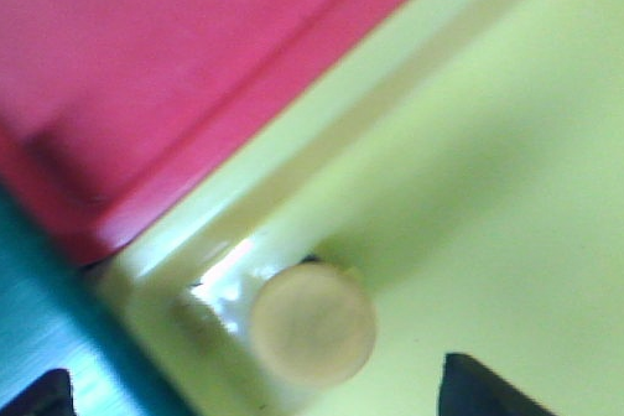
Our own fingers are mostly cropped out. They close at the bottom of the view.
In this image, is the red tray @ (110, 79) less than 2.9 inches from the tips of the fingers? no
